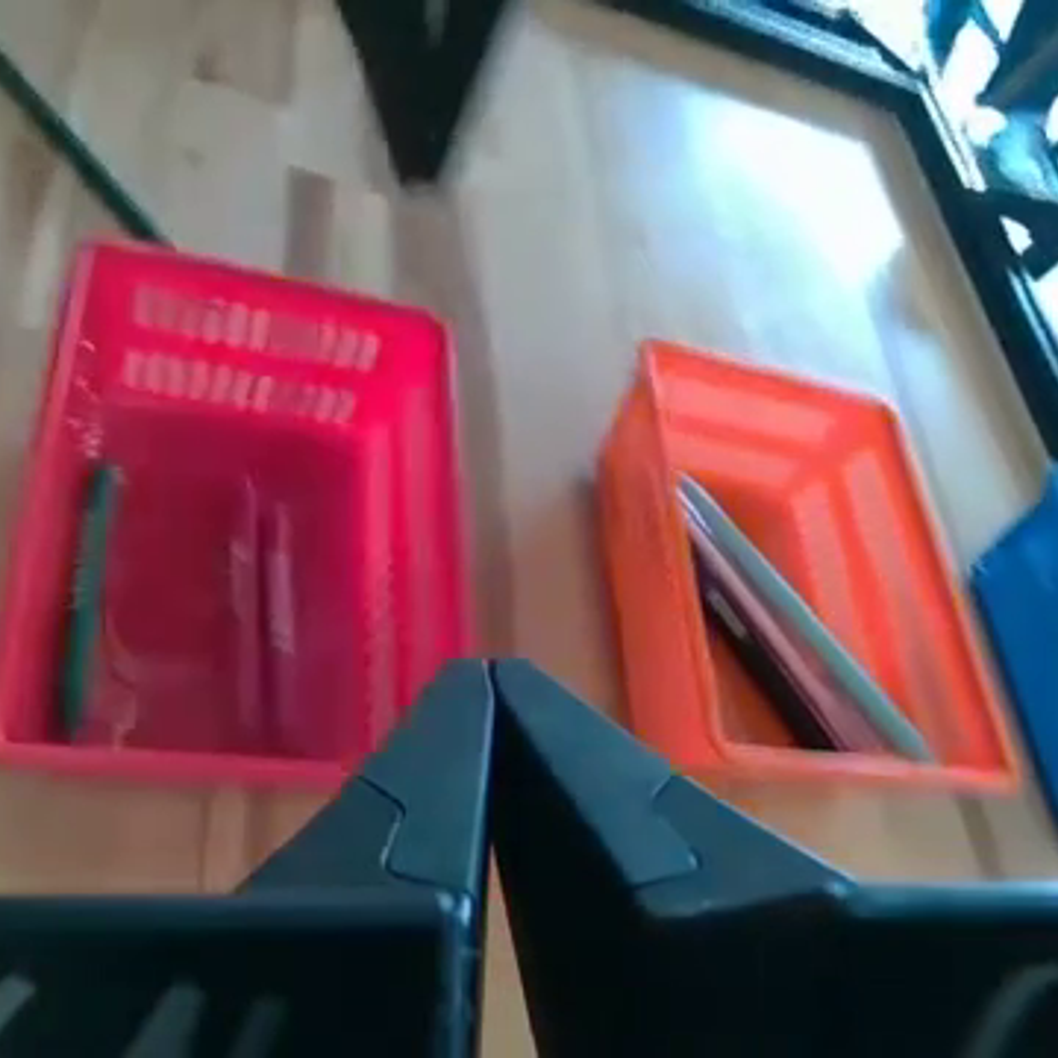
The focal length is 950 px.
Hey, how wide's the orange bin near (789, 445)? I need it in m. Leave out the unit.
Answer: 0.117
